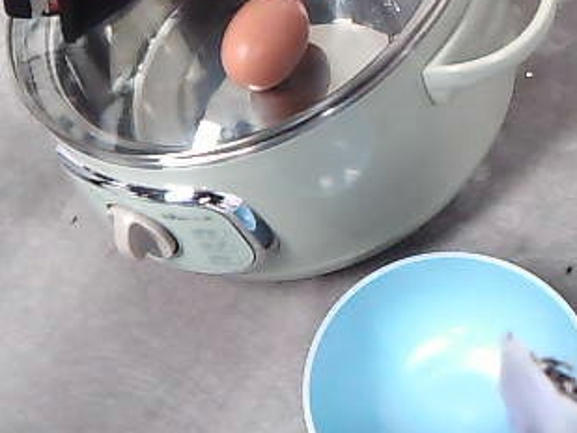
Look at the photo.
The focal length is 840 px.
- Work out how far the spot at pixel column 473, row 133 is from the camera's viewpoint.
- Close to 40.7 cm.
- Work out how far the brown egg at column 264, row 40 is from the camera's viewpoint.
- Close to 44.1 cm.
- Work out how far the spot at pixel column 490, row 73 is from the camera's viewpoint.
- Close to 34.9 cm.
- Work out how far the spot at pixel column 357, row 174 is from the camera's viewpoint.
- Close to 37.2 cm.
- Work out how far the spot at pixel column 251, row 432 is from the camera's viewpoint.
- Close to 43.2 cm.
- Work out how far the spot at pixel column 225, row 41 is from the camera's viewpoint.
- Close to 45.1 cm.
